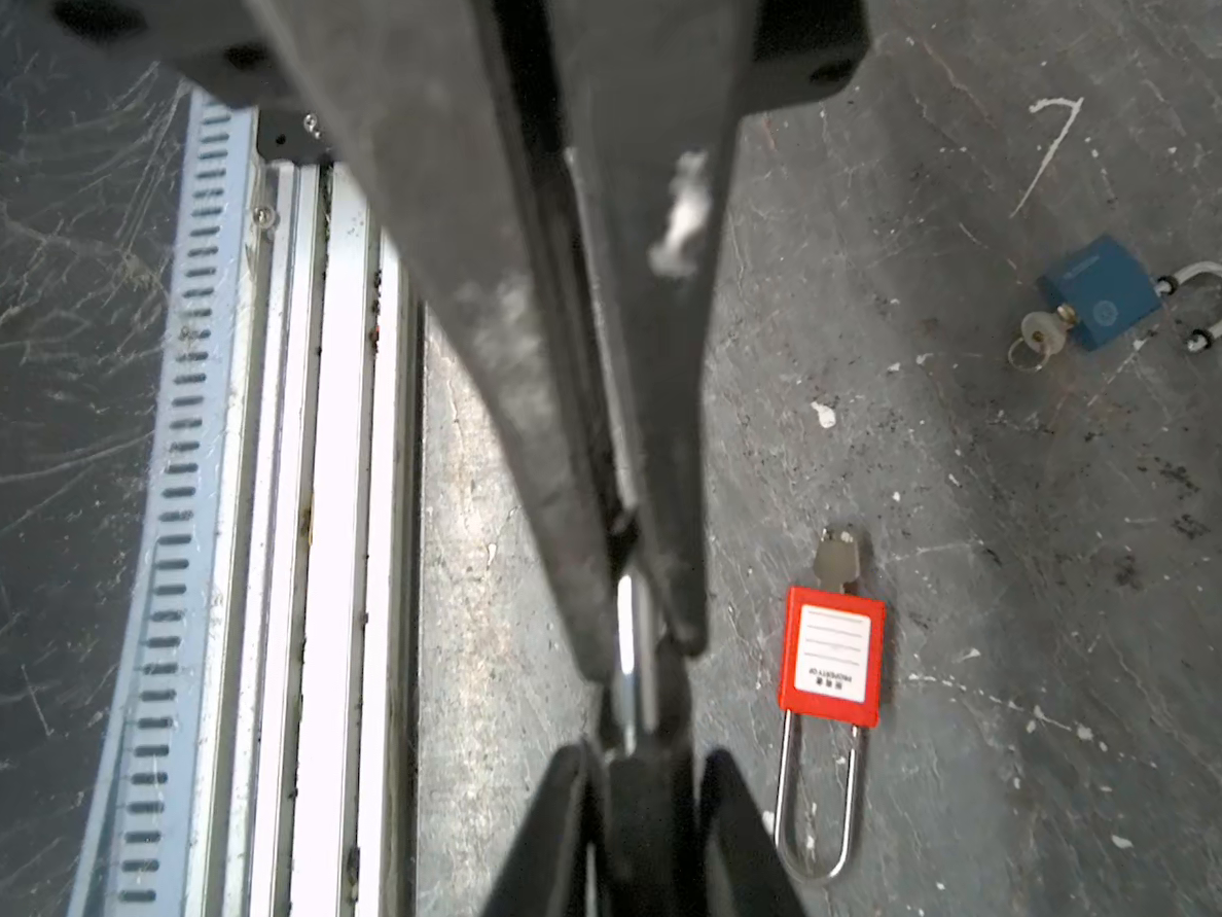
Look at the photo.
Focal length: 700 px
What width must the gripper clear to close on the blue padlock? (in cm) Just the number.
3.7
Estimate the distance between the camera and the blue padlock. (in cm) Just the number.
30.4
